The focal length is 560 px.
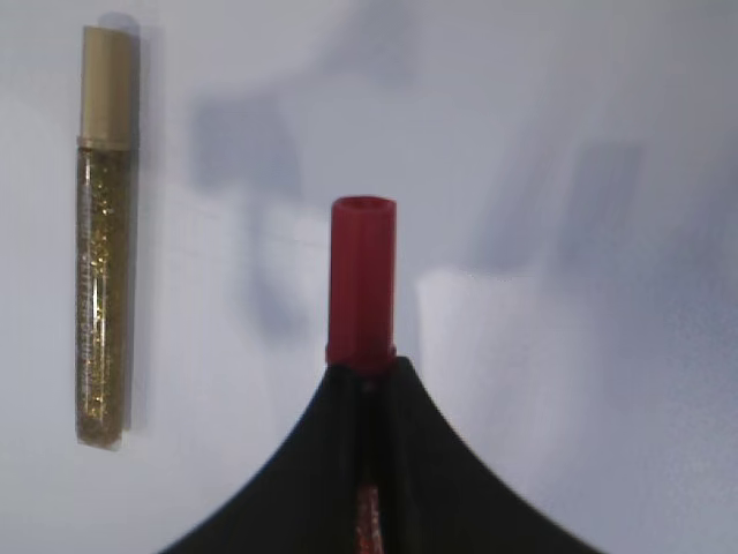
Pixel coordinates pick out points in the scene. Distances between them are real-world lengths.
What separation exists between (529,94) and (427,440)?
0.352 ft

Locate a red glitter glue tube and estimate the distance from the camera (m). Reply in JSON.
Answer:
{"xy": [364, 281], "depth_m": 0.099}

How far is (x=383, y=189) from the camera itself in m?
0.167

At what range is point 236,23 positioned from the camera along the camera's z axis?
0.522ft

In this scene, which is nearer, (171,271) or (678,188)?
(678,188)

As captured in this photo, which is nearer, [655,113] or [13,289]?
[655,113]

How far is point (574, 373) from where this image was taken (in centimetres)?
17.5

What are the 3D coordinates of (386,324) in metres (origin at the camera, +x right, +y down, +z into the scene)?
(0.003, 0.013, 0.103)

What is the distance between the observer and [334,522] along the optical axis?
0.065 m

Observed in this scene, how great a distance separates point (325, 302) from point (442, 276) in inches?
1.46

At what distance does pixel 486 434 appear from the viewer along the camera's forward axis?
0.183m

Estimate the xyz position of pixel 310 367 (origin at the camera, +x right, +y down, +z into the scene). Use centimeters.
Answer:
(-2.0, 3.6, 18.3)

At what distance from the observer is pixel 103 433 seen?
184 mm

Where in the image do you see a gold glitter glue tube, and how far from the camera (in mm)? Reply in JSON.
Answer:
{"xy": [100, 294], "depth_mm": 170}

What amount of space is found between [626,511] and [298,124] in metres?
0.160

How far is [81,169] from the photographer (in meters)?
0.162

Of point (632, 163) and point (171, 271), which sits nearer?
point (632, 163)

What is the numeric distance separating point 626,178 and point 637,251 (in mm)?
21

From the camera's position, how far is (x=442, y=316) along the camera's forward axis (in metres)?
0.174
